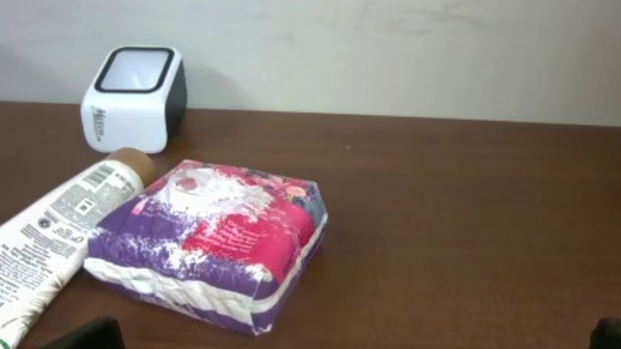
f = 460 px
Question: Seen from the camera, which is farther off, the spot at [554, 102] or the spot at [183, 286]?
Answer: the spot at [554, 102]

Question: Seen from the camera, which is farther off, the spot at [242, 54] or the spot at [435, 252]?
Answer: the spot at [242, 54]

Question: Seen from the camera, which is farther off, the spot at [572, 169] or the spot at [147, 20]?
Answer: the spot at [147, 20]

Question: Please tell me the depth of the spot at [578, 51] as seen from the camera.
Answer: 21.7 in

